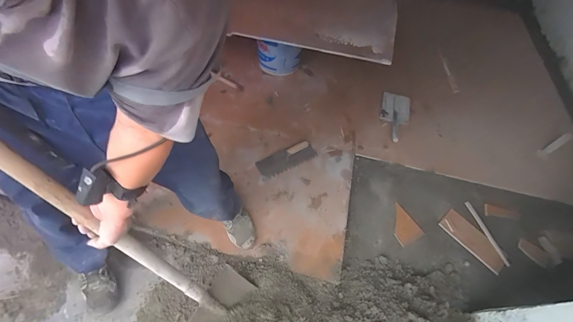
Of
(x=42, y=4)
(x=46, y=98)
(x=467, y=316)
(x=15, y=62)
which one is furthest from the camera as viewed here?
(x=467, y=316)

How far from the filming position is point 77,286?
946 mm

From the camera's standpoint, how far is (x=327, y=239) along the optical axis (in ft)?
3.409

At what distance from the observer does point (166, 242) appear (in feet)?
3.377

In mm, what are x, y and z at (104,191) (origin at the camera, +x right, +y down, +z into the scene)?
(-296, 49, 441)

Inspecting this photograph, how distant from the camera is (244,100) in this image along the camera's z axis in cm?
137.1

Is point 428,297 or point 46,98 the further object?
point 428,297

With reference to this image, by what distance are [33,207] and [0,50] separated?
51.3 cm

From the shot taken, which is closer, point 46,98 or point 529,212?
point 46,98

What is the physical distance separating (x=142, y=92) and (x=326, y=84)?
130.9 centimetres

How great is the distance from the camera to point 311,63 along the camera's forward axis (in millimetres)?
1544

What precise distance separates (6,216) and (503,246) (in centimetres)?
191.1

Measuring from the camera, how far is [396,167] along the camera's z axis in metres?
1.218

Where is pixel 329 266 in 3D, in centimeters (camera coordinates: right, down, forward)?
(15.7, 38.2, 98.3)

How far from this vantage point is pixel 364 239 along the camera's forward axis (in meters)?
1.111

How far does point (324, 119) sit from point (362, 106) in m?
0.218

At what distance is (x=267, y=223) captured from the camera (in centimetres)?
104.4

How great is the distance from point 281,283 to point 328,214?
319mm

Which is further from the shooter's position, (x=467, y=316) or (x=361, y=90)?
(x=361, y=90)

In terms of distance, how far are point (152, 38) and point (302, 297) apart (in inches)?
35.11

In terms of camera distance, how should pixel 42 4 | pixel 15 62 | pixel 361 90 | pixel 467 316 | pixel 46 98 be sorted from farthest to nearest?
pixel 361 90, pixel 467 316, pixel 46 98, pixel 15 62, pixel 42 4

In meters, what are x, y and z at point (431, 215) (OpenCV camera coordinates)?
(0.601, 0.225, 1.129)

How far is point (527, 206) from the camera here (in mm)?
1097
